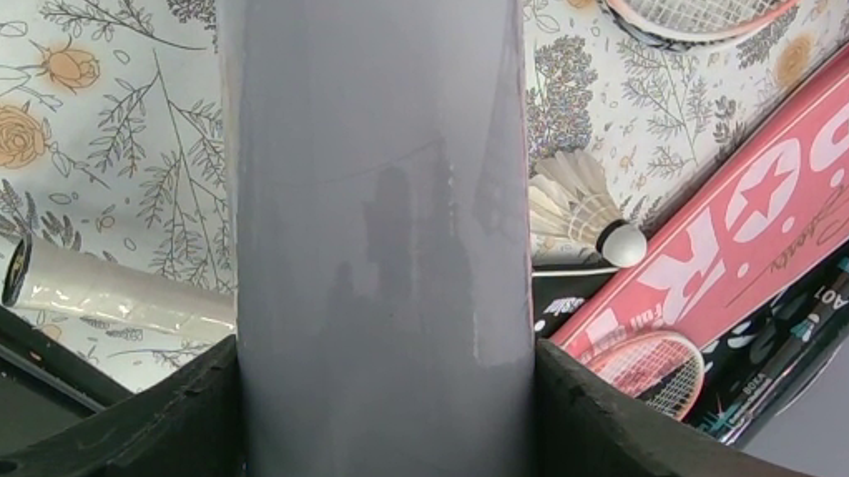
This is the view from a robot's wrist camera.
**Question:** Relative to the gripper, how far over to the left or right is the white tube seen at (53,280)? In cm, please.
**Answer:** 13.8 cm to the left to line up with the white tube seen at (53,280).

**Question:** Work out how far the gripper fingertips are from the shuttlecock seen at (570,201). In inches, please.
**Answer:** 11.7 in in a straight line.

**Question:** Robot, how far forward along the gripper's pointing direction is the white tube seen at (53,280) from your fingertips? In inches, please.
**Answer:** Approx. 3.2 in.

